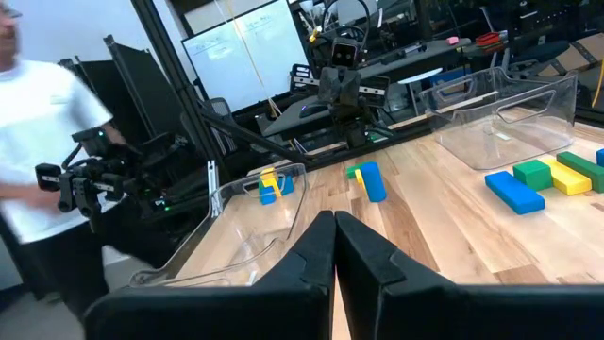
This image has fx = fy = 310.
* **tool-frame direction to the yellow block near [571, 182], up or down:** down
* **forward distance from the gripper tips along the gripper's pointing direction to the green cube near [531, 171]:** 10.5 inches
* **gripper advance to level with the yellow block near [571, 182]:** 9.3 inches
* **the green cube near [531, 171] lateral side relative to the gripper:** right
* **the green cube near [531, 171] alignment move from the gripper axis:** right by 10.7 inches, then down by 3.2 inches
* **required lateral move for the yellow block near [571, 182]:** right
